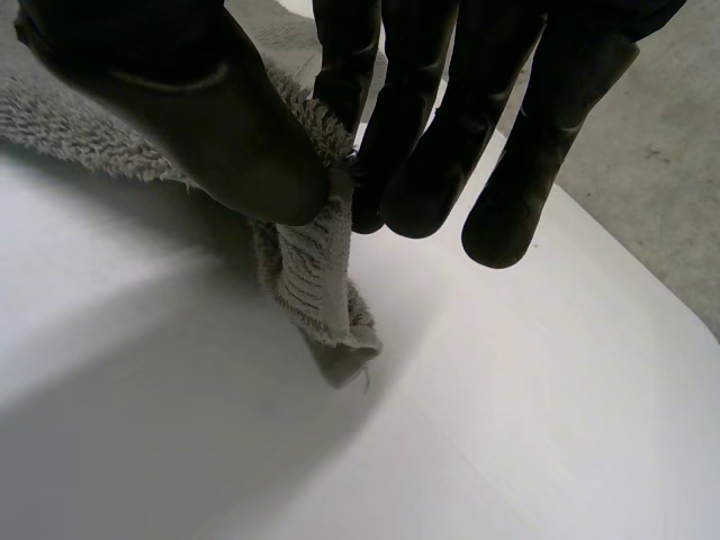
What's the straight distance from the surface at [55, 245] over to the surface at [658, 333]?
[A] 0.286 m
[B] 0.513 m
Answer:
[B] 0.513 m
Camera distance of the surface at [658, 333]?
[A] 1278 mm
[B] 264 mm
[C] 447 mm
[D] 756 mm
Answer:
[C] 447 mm
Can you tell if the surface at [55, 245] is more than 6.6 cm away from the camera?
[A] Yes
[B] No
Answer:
[A] Yes
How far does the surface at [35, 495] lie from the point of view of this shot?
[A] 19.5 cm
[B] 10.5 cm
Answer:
[B] 10.5 cm
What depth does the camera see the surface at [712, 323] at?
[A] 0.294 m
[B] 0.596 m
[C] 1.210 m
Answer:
[B] 0.596 m
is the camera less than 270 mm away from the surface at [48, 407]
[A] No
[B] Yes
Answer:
[B] Yes
